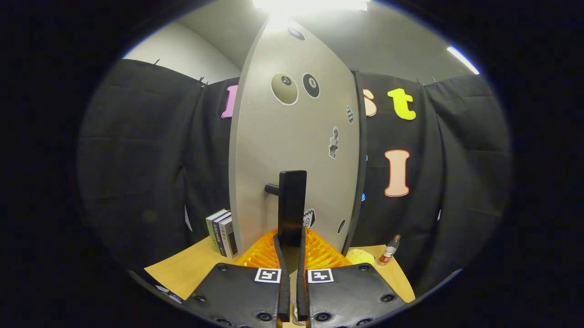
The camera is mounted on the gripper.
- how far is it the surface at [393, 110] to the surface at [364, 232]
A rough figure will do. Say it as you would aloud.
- fifty-six centimetres
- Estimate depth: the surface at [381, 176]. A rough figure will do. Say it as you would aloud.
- forty-nine centimetres
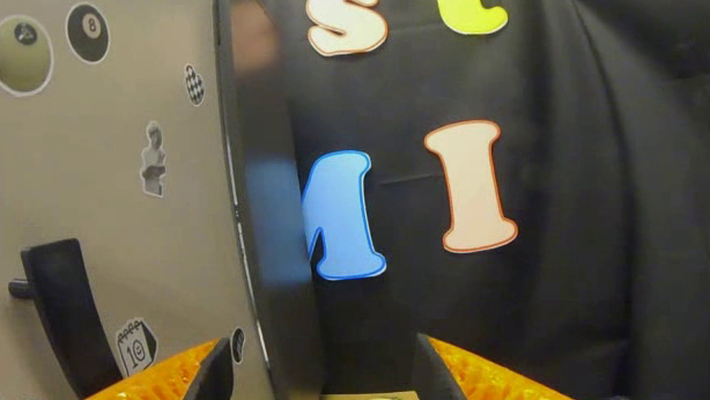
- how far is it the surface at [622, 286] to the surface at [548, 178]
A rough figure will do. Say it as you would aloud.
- thirty-seven centimetres
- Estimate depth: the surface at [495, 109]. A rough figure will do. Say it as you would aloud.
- seventy-seven centimetres
